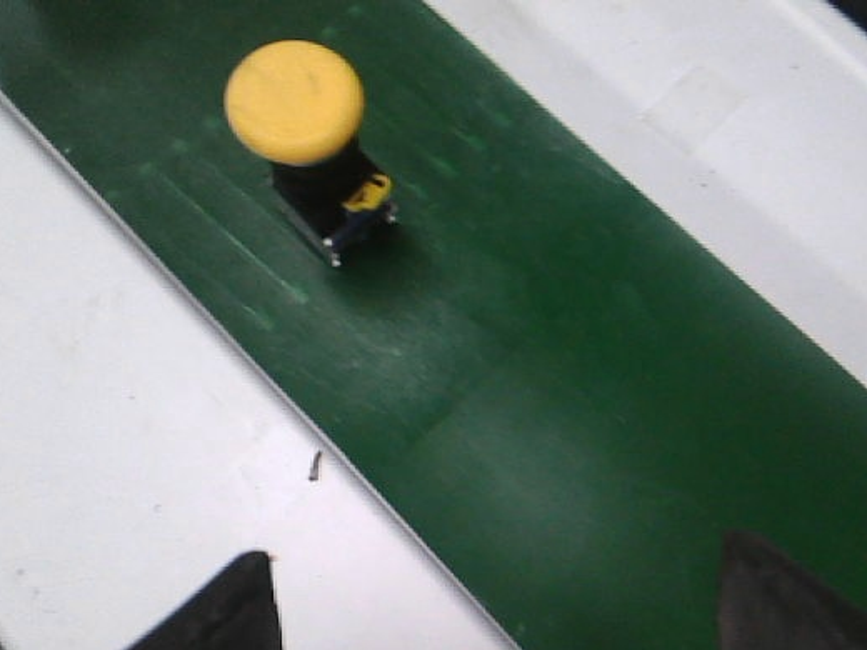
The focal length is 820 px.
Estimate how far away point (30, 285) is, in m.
0.36
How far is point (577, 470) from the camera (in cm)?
27.4
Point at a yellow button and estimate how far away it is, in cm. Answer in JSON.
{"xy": [292, 95], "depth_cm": 23.0}
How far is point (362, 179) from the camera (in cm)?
26.2
